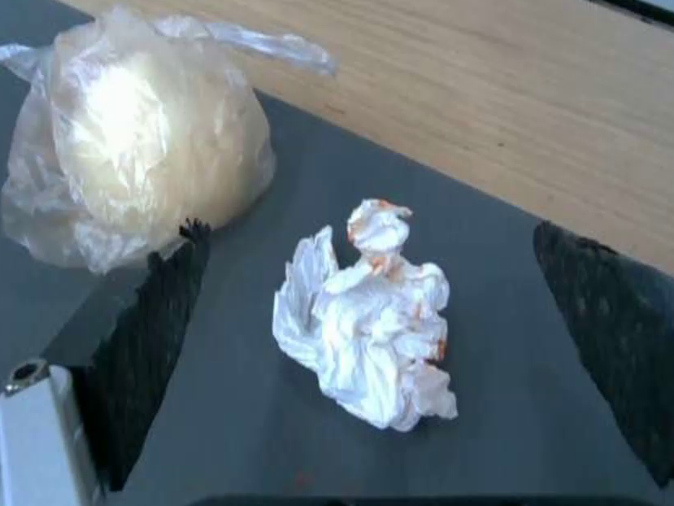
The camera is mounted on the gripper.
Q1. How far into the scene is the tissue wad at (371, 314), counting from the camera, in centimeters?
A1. 15 centimeters

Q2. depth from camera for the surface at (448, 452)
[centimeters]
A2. 16 centimeters

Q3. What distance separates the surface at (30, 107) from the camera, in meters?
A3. 0.16 meters

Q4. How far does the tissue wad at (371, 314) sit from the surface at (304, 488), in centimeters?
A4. 5 centimeters

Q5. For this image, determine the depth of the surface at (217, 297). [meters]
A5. 0.17 meters

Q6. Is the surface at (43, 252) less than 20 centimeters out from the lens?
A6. Yep

